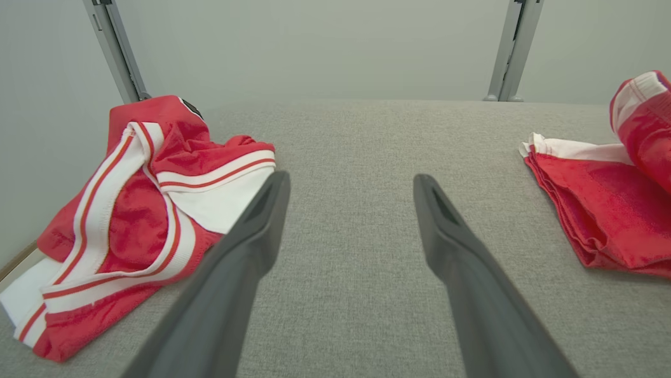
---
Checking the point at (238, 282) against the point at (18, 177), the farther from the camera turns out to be the point at (18, 177).
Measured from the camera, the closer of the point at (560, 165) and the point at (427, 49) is the point at (560, 165).
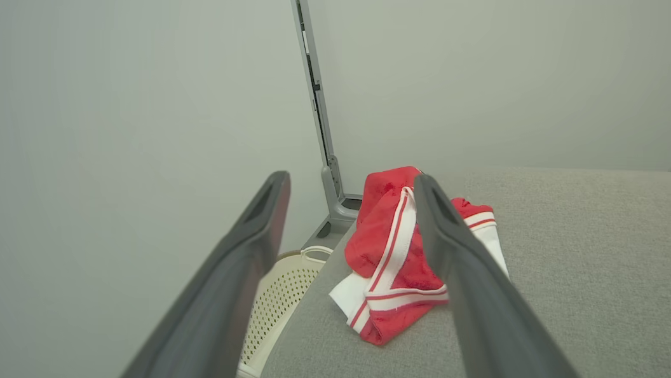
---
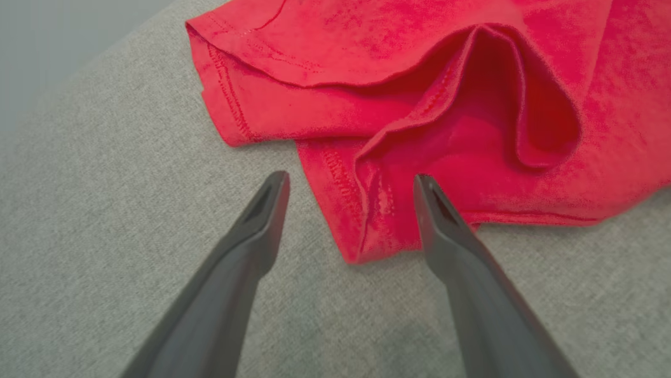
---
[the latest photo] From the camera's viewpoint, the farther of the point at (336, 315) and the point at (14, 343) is the point at (14, 343).
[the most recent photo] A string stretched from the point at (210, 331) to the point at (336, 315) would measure 7.4 cm.
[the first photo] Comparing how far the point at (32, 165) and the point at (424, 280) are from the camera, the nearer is the point at (424, 280).
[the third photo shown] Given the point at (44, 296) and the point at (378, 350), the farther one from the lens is the point at (44, 296).
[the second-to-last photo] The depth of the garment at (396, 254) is 32.3 cm.
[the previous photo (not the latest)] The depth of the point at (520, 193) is 45.6 cm.
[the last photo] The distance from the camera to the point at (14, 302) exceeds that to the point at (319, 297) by 3.4 cm.
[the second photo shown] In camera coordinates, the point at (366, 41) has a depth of 88.0 cm.
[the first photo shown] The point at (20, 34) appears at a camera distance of 49.4 cm.
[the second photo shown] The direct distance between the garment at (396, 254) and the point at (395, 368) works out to 10.1 cm.
